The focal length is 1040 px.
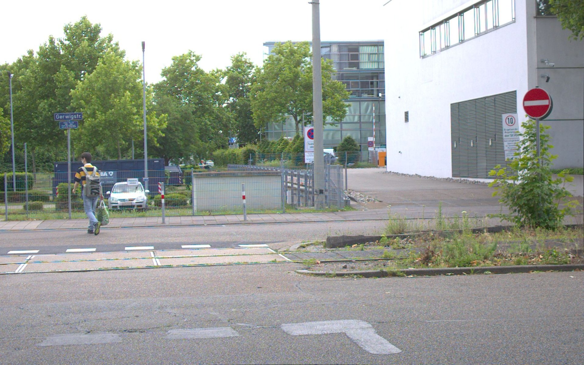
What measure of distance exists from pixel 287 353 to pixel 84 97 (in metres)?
62.5

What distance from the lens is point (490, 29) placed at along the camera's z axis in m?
42.9

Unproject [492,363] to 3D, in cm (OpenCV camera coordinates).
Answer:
(146, 132, 753)

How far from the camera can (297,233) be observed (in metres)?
22.2

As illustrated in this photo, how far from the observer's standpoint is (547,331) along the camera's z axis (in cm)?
885

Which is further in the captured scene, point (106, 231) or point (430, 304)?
point (106, 231)

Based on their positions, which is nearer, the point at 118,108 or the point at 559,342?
the point at 559,342

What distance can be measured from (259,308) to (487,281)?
3.38 metres

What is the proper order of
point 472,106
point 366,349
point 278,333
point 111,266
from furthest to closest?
point 472,106 → point 111,266 → point 278,333 → point 366,349

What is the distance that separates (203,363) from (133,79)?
2404 inches

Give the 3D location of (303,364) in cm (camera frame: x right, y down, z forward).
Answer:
(10, 135, 764)

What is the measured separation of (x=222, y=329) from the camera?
9.24m

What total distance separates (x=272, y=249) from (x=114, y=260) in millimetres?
2907

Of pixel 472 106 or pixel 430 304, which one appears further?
pixel 472 106

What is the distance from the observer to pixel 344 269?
49.0 ft

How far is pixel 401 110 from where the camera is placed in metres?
58.9

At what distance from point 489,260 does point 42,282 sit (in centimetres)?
595

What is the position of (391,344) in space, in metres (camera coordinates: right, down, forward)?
(0.82, 1.32, 8.40)

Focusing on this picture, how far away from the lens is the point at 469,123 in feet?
151

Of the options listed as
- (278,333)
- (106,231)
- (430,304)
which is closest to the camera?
(278,333)

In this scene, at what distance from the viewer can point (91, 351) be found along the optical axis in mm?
8218

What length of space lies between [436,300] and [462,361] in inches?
129

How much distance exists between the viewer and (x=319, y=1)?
98.9ft
